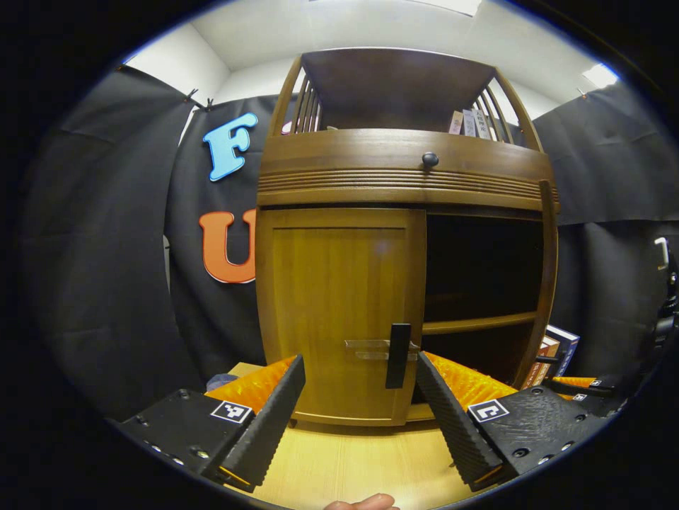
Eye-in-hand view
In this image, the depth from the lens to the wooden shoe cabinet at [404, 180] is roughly 33 centimeters.
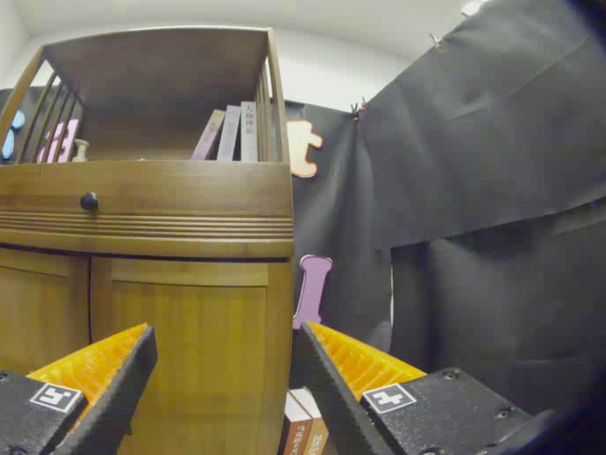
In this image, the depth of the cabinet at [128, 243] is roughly 32 centimeters.
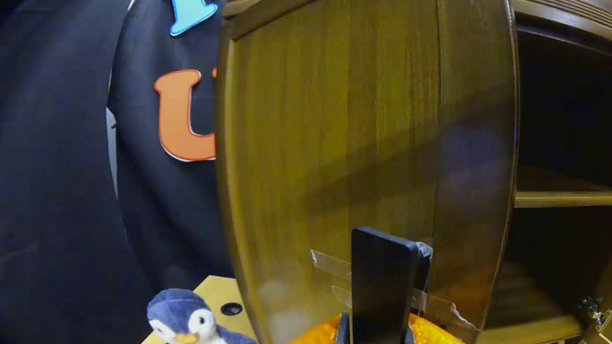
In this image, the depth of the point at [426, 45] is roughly 12 centimeters.
